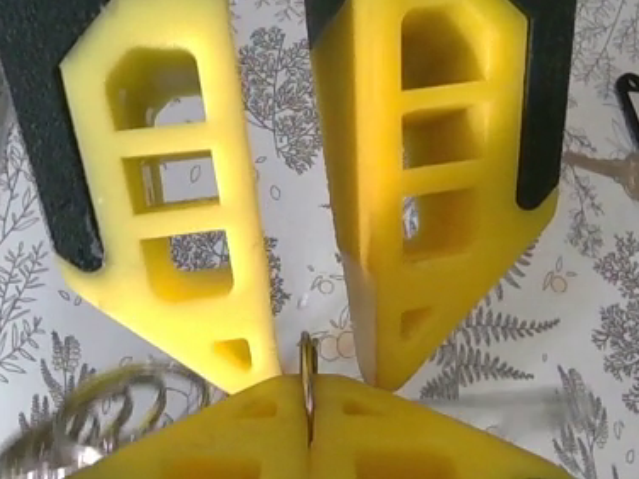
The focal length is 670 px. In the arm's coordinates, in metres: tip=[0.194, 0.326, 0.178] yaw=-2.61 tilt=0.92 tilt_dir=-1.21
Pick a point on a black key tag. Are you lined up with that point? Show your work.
Black key tag: pixel (638, 97)
Going straight down, the gripper lands at: (211, 456)
Gap right in the image ≈ 0.213 m
Gap up in the image ≈ 0.166 m
Image right, in the arm's axes = (cos(yaw), sin(yaw)) = (cos(-2.61), sin(-2.61)) = (-0.862, -0.507)
Image up, in the arm's axes = (-sin(yaw), cos(yaw)) = (0.507, -0.862)
Move = gap right * image right + gap up * image up = 0.213 * (-0.862, -0.507) + 0.166 * (0.507, -0.862) = (-0.099, -0.251) m
Target = tip + move = (0.194, 0.326) + (-0.099, -0.251) = (0.095, 0.075) m
Distance to move = sqrt((-0.099)^2 + (-0.251)^2) = 0.270 m
Lined up (within 0.02 m)? 0.270 >= 0.02, so no
